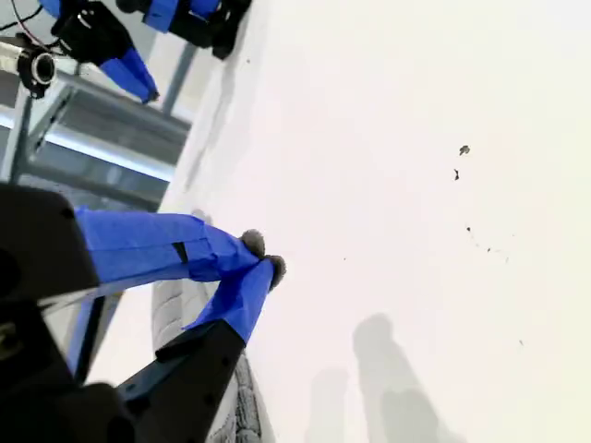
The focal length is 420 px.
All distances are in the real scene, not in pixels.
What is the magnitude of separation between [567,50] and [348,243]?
9.8 centimetres

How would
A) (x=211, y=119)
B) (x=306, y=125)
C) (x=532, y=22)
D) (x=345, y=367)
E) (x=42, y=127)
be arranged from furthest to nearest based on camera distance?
(x=42, y=127) → (x=211, y=119) → (x=306, y=125) → (x=345, y=367) → (x=532, y=22)

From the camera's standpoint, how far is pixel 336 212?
0.19 metres

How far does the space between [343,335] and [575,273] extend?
0.09m

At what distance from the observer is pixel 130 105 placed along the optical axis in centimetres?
238.2

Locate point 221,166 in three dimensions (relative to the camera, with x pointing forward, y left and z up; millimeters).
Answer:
(380, 71, 50)

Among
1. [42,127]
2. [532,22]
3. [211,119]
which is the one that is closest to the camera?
[532,22]

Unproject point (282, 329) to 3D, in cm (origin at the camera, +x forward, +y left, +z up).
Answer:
(19.9, 0.8, -5.2)

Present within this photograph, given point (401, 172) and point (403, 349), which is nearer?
point (403, 349)

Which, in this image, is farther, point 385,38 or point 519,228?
point 385,38

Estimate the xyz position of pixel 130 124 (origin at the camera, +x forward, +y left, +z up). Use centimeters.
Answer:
(242.2, 97.2, 56.0)

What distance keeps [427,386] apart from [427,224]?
0.05 m

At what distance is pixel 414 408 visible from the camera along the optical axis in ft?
0.40

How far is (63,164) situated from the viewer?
7.053 ft

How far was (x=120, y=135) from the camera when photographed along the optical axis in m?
2.41

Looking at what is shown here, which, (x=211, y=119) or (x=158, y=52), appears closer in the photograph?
(x=211, y=119)

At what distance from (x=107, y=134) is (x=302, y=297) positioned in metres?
2.48

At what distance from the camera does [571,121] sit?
4.19 inches

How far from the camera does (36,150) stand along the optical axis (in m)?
2.07

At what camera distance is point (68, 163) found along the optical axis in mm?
2161

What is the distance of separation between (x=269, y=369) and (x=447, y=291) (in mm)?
106

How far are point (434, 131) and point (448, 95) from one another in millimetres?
13

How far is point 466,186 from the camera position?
0.13m
